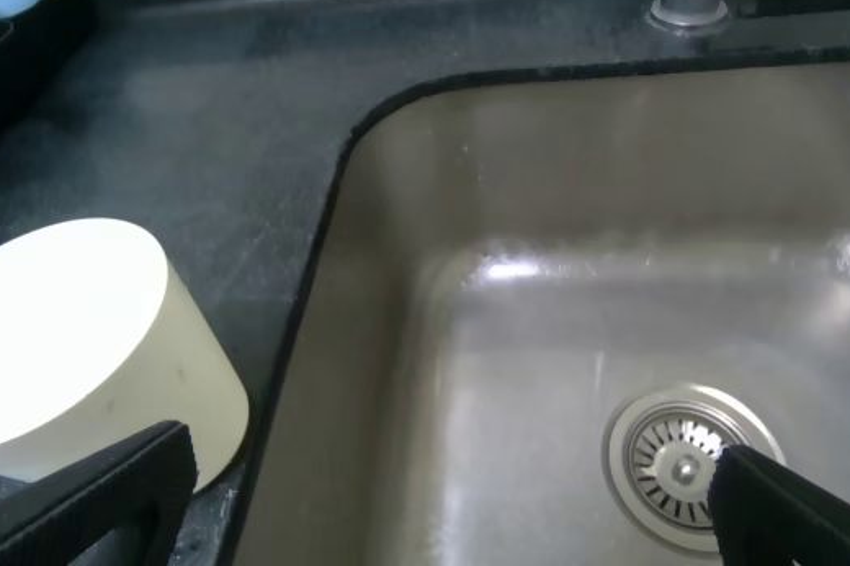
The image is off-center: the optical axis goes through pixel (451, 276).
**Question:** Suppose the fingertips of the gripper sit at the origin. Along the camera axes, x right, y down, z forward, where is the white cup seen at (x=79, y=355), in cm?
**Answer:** [-9.8, -1.0, 4.0]

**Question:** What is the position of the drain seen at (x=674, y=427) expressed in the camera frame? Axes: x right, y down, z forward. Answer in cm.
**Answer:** [16.1, 10.9, 38.6]

